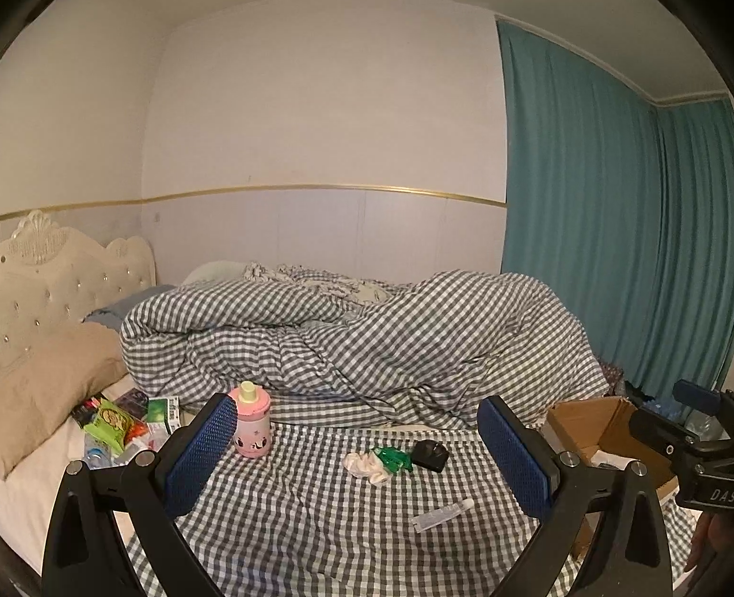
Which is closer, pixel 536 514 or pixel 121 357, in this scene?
pixel 536 514

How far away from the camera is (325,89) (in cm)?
119.2

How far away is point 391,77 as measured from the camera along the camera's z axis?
117.1 centimetres

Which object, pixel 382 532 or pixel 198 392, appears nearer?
pixel 382 532

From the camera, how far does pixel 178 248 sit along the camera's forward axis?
1.378 metres

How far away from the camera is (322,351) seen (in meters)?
0.600

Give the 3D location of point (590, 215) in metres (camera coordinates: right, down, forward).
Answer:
(1.389, -0.535, 1.380)

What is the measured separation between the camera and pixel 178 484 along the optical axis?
0.190 ft

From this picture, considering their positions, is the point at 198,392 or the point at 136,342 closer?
the point at 136,342

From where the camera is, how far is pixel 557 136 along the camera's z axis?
1251 mm

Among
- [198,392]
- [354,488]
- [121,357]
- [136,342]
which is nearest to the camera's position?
[354,488]

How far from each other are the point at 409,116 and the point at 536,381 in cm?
127.7

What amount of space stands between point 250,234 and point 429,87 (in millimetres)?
1187

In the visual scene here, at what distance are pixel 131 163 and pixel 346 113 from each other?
127.0 cm

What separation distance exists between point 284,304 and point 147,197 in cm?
140.4

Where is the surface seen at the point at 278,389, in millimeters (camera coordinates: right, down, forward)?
(-194, 199, 604)

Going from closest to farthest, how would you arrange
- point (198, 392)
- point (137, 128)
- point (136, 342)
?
point (136, 342) → point (198, 392) → point (137, 128)

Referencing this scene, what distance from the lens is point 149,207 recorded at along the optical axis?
4.301ft

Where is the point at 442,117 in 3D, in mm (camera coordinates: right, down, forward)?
(381, -905, 1227)

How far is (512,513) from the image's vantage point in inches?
14.36

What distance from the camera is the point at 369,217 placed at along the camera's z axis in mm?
1362

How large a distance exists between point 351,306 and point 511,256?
1081 mm

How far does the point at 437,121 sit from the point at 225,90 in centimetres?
114.3
